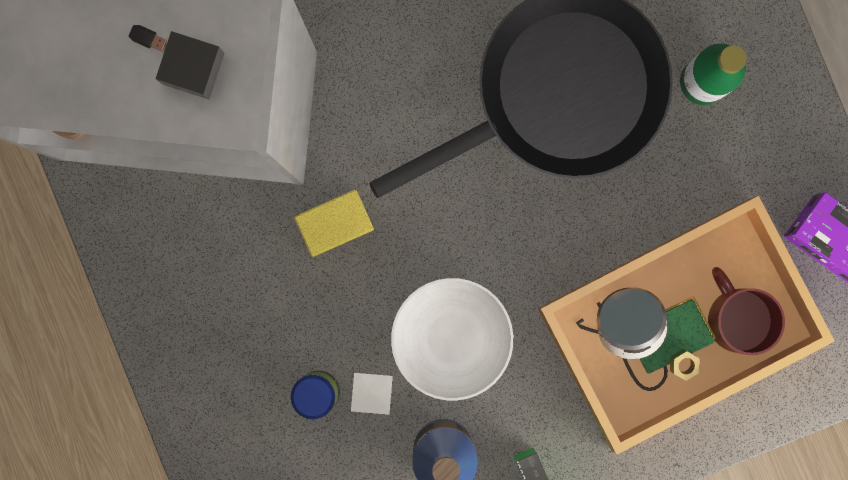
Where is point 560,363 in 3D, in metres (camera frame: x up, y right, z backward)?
(-0.156, 0.172, -2.362)

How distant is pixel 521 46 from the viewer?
237.0 cm

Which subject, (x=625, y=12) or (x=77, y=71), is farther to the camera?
(x=625, y=12)

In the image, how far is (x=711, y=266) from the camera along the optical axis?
7.752 ft

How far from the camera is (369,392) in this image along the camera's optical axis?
2.359m

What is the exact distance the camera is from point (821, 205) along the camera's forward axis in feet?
7.517

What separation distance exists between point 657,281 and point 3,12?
3.043 ft

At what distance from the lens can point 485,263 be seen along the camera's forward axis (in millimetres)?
2366

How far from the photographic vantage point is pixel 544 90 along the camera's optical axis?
7.770ft

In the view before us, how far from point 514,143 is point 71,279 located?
1.152 metres

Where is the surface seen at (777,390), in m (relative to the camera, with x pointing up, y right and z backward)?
(-0.189, 0.445, -2.361)

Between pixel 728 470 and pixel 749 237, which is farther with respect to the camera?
pixel 728 470

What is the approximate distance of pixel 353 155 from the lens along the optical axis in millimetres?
2370

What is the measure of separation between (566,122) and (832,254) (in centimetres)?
36.8

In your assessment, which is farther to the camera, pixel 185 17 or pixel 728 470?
pixel 728 470

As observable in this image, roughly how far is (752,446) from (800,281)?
0.738ft

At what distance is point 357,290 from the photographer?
2.365 meters
